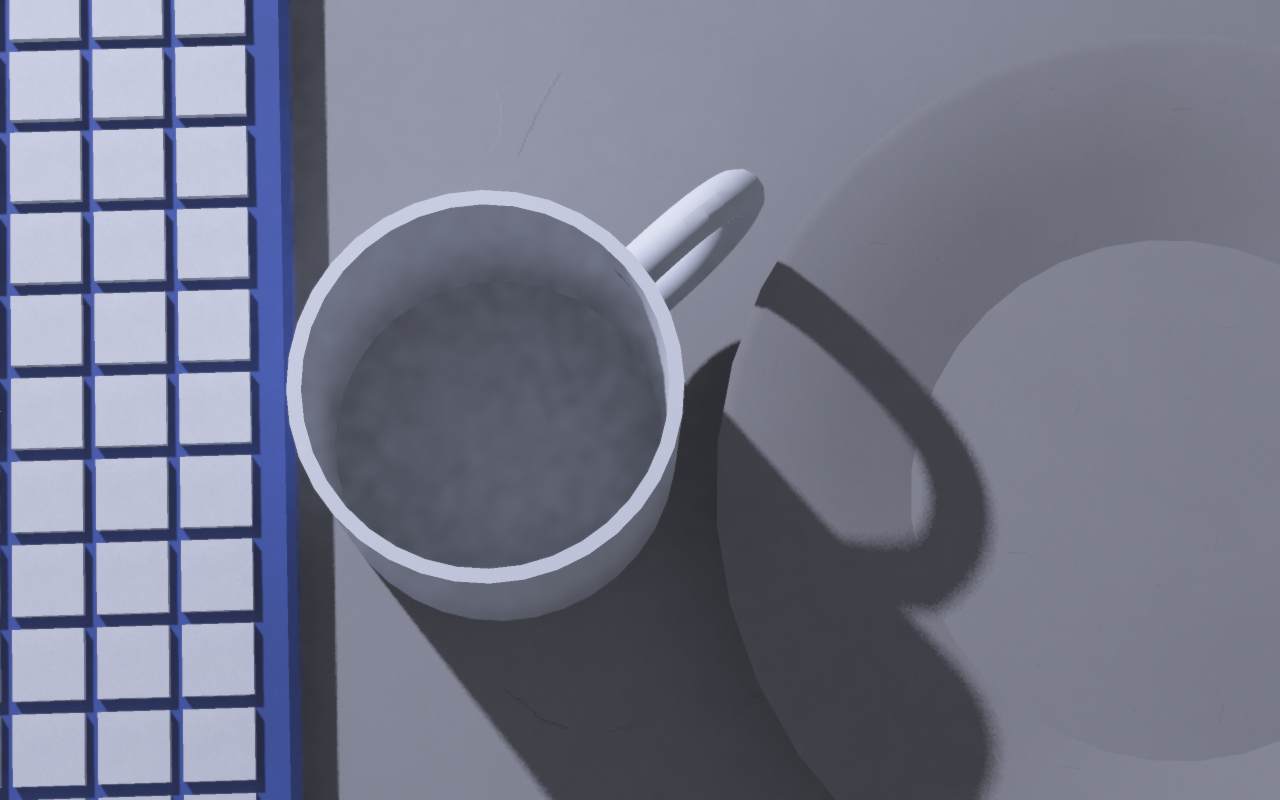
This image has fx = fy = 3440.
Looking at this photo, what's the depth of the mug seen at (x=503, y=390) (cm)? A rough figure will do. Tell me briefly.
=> The depth is 79 cm.
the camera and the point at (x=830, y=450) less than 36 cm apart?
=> No
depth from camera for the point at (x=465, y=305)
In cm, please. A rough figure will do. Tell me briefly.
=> It's about 79 cm away.
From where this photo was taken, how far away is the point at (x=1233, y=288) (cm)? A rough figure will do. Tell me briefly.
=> Looks like 80 cm.
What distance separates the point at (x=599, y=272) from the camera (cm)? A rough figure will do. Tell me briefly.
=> It's roughly 74 cm from the lens.
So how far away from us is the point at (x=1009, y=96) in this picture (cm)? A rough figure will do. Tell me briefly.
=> Around 79 cm.
